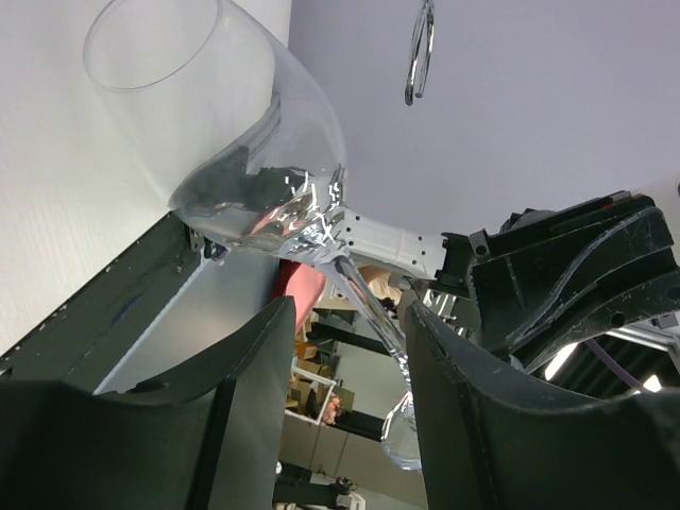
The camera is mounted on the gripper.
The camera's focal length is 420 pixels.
What's the as-the-crow-flies distance from point x=295, y=18 to point x=323, y=432, in centimetres? Digits only.
446.5
how about point x=71, y=273, is it farther than 10 cm from the camera
Yes.
Can you tell me which is farther away, point x=323, y=432 or point x=295, y=18?
point x=323, y=432
Need the farther of point x=350, y=420 and point x=499, y=158 from the camera.
point x=350, y=420
When you look at this photo, can you tell me which of the two, point x=72, y=306 or point x=526, y=80, is positioned farther away from the camera that took it?
point x=526, y=80
Tell me the distance between point x=499, y=158 and point x=350, y=420. (Unit: centimetres) Digits only.
426.8
